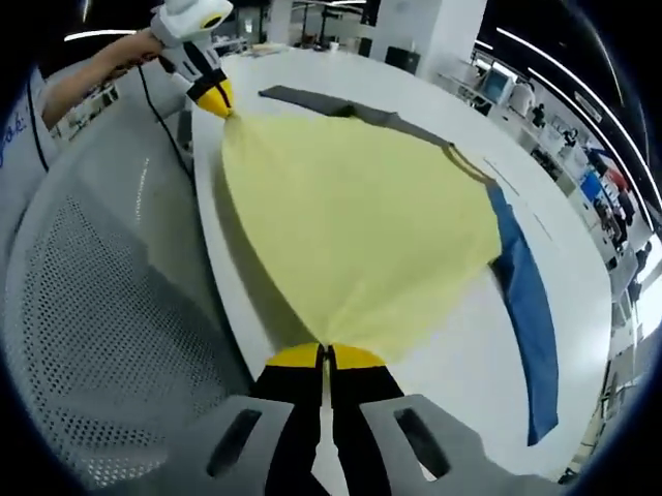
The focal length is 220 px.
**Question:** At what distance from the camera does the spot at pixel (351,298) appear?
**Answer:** About 17.2 cm.

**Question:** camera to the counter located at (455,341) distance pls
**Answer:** About 16.7 cm.

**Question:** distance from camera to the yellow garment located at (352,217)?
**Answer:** About 22.3 cm.

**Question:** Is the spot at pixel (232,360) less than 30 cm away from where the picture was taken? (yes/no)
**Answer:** Yes.

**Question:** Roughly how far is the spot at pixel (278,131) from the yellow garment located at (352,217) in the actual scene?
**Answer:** About 19.7 cm.

